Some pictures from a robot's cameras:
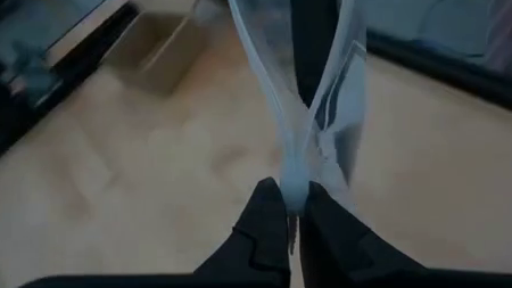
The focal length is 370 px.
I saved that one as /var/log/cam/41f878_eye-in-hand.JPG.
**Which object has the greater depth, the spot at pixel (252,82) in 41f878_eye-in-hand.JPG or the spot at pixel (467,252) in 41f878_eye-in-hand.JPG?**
the spot at pixel (252,82) in 41f878_eye-in-hand.JPG

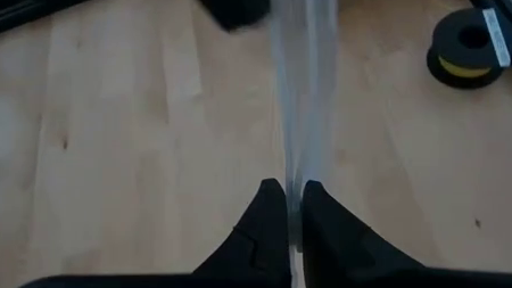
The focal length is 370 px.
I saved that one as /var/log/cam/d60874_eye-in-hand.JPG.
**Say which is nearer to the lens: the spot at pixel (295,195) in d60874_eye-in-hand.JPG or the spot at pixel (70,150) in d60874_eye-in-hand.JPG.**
the spot at pixel (295,195) in d60874_eye-in-hand.JPG

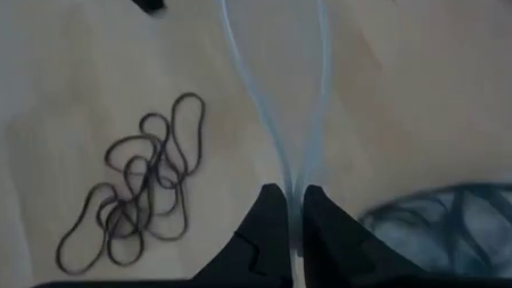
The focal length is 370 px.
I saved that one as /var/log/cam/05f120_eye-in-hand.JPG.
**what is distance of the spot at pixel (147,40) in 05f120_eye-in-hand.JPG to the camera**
35.0cm

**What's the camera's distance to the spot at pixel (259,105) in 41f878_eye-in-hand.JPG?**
42.9cm

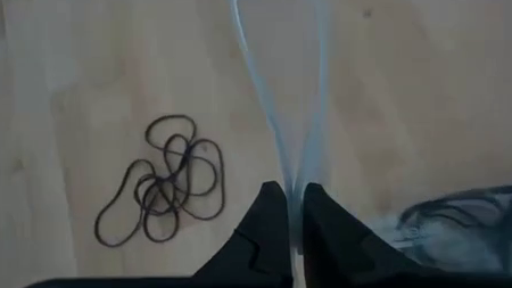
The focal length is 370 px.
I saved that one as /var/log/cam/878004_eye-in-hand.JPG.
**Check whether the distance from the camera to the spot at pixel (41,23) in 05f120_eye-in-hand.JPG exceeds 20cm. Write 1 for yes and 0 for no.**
1

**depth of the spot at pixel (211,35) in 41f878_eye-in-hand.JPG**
53.6cm

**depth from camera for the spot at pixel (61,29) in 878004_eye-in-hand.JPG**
38.2cm

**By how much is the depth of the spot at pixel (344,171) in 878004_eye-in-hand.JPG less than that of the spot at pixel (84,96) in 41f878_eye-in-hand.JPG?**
29.1cm

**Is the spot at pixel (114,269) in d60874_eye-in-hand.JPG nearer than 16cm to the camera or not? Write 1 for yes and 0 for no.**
0

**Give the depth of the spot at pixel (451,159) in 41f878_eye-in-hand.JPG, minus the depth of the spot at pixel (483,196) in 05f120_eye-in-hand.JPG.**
6.8cm

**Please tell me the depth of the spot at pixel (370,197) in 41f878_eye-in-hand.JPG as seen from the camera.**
32.2cm

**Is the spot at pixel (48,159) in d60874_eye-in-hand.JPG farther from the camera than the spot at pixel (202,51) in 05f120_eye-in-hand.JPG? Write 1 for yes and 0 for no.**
1

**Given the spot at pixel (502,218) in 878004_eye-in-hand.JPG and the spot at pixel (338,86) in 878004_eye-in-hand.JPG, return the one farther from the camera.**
the spot at pixel (338,86) in 878004_eye-in-hand.JPG

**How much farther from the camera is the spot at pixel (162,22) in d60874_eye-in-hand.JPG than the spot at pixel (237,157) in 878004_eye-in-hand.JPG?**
17.1cm

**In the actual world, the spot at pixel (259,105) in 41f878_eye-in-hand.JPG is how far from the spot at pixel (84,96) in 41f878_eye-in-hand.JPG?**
31.3cm

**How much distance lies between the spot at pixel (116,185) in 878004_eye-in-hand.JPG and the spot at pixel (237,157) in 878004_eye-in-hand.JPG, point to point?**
11.6cm

